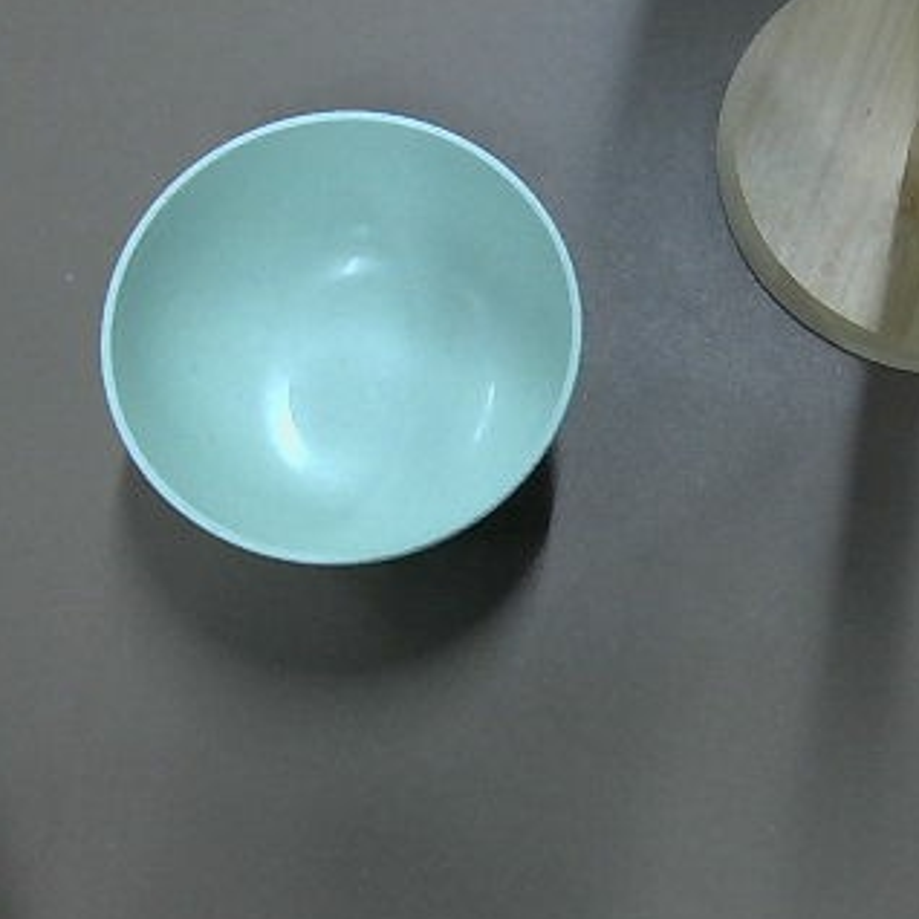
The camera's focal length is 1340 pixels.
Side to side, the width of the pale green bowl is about 5.2 inches.
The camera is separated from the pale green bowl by 16.6 inches.
